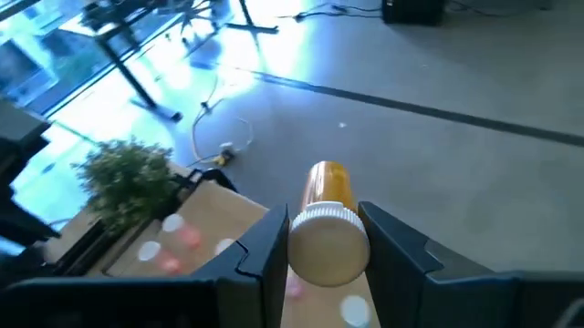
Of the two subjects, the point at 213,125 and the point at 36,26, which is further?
the point at 36,26

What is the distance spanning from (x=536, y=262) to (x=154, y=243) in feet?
4.639

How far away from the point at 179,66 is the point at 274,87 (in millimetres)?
1269

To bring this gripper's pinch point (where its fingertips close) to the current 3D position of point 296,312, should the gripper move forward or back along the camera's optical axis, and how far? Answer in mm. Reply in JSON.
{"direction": "forward", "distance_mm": 243}

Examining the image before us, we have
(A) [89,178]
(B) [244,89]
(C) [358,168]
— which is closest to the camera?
(A) [89,178]

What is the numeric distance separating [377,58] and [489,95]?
845mm

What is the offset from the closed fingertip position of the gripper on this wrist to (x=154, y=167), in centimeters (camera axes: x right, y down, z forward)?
(-28.0, -1.4, 44.6)

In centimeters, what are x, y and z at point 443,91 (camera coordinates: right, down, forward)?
(93.6, -46.9, 188.4)

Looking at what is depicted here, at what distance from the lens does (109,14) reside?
1939mm

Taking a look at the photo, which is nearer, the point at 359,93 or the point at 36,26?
the point at 359,93

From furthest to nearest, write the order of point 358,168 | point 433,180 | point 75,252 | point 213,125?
1. point 213,125
2. point 358,168
3. point 433,180
4. point 75,252

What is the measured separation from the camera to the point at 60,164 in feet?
7.939

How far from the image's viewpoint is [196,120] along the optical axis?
2365 millimetres

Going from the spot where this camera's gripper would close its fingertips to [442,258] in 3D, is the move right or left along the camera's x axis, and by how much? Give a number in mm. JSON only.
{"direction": "right", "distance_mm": 22}

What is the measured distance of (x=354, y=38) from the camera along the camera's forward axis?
99.74 inches

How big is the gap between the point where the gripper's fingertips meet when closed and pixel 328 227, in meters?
0.021

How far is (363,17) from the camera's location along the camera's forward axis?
2.714m

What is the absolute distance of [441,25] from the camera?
2346 mm

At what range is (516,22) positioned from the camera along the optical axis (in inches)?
84.09

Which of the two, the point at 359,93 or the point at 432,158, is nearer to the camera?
the point at 432,158

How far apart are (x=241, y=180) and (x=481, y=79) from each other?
1.651 m

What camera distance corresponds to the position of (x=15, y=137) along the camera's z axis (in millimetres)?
340

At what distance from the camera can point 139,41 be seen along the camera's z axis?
11.044 ft

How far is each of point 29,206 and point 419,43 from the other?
3.186m

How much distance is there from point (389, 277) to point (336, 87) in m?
2.208

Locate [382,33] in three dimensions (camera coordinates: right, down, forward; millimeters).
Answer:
(716, -1107, 2476)

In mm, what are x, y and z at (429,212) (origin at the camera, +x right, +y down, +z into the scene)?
(629, 230, 1409)
